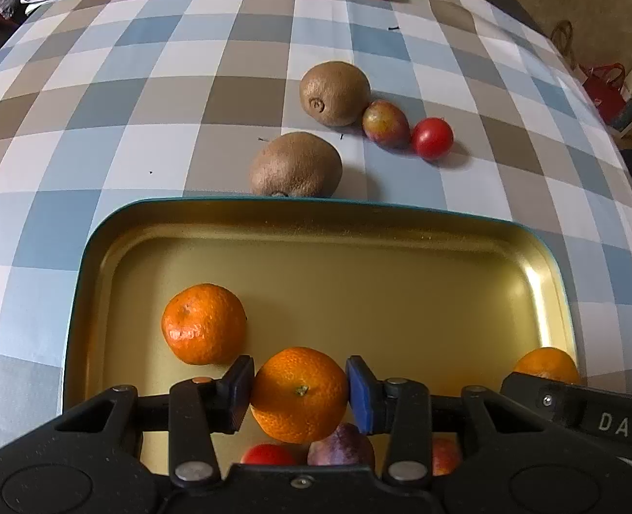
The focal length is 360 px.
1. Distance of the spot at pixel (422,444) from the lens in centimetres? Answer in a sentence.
It's about 6.7 centimeters away.
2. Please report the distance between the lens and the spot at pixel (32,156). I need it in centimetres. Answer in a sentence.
That's 23.6 centimeters.
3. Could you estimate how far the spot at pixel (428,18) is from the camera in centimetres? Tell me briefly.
40.7 centimeters from the camera.
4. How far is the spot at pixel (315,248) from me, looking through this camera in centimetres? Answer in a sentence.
I'd say 23.1 centimeters.
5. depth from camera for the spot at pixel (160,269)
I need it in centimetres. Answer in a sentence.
It's about 21.0 centimeters away.
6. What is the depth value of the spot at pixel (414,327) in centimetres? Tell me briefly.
22.2 centimeters, roughly.
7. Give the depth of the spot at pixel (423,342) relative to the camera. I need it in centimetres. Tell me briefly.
Maybe 21.9 centimeters.
